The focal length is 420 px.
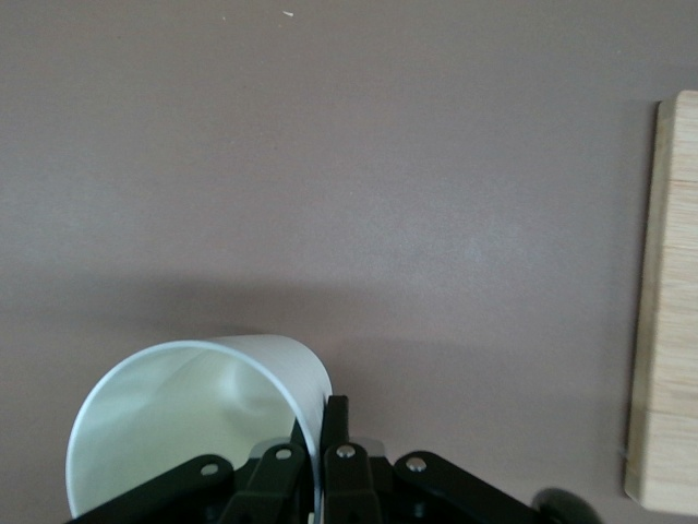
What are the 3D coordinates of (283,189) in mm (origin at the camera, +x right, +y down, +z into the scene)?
(-40, -44, 248)

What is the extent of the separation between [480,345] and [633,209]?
12.1 cm

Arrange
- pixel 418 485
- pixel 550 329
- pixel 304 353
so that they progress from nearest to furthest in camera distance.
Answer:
pixel 418 485
pixel 304 353
pixel 550 329

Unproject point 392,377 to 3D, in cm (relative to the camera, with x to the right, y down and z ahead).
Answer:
(2.4, 6.6, 24.6)

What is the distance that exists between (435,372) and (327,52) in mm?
199

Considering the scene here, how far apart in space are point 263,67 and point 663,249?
25.2 centimetres

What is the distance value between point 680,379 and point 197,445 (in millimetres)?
256

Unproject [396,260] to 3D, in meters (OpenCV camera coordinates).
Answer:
(0.026, -0.002, 0.247)

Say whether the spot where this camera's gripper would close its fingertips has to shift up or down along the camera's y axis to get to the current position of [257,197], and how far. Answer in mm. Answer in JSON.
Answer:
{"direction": "up", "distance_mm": 99}

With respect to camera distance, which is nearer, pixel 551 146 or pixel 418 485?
pixel 418 485

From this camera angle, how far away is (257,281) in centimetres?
24.7

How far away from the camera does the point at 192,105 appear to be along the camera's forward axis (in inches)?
9.80

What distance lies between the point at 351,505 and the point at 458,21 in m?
0.261

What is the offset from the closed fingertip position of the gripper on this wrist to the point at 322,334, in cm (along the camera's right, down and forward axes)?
(-0.6, -1.9, 8.3)

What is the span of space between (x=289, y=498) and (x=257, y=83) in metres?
0.226

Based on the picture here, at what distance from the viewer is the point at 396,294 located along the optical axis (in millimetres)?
247

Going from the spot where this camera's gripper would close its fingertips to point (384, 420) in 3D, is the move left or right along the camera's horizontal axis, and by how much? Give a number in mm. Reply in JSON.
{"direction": "right", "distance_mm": 30}

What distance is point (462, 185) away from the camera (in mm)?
247

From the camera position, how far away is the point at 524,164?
247 millimetres

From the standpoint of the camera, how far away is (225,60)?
0.818ft

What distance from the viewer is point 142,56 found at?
250mm

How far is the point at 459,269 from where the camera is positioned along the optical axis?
247 millimetres

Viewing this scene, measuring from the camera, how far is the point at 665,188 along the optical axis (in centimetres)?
23.5

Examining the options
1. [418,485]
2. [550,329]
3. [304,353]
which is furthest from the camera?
[550,329]

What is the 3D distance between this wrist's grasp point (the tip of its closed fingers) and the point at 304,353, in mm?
50

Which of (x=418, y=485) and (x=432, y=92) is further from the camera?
(x=432, y=92)

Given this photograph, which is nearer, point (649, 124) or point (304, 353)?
point (304, 353)
